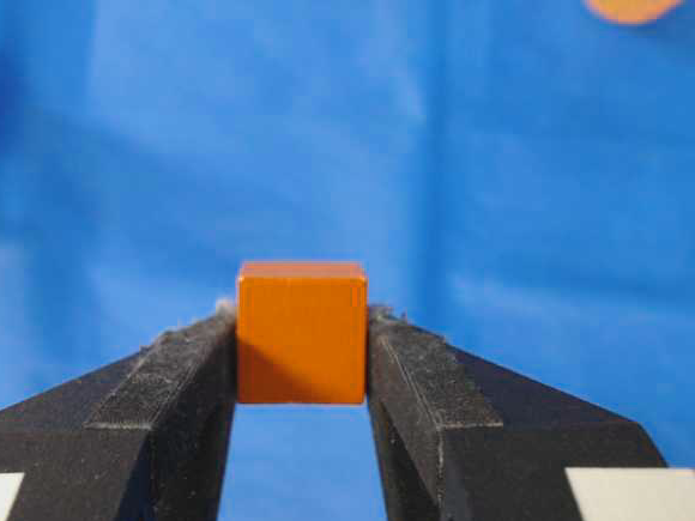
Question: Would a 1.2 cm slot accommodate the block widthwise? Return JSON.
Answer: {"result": false}

